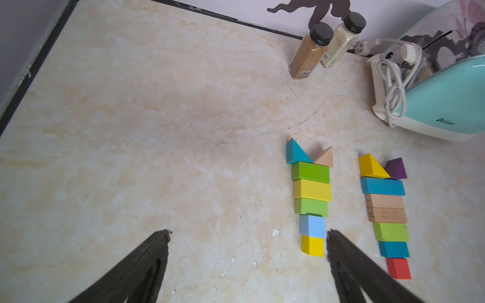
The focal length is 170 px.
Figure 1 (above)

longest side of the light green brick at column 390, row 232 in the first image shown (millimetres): 63
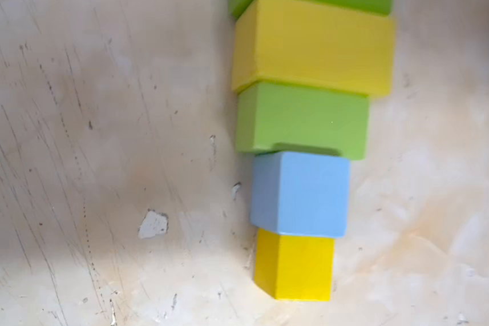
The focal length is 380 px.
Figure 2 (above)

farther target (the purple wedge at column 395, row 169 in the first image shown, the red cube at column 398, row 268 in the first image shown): purple wedge
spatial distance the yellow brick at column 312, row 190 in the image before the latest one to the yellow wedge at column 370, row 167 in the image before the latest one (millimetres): 146
